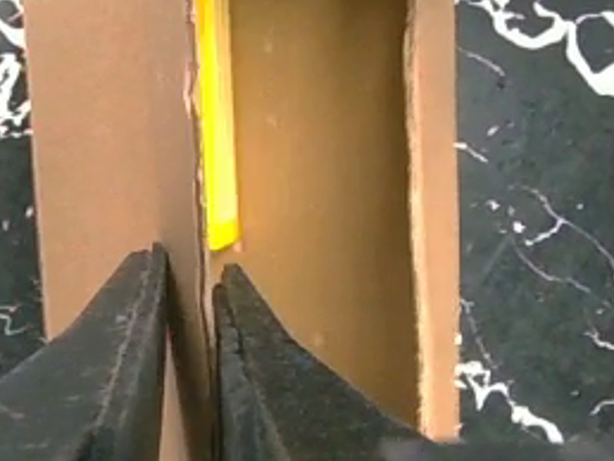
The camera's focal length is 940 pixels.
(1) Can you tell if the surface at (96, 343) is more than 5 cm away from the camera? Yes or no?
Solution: Yes
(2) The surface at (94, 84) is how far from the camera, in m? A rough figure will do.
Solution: 0.17 m
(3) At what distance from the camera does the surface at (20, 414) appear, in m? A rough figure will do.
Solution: 0.08 m
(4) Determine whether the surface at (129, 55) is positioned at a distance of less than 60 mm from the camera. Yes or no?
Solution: No
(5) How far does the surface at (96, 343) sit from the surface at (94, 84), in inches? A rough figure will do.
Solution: 3 in
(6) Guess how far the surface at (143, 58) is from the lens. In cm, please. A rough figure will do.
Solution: 14 cm
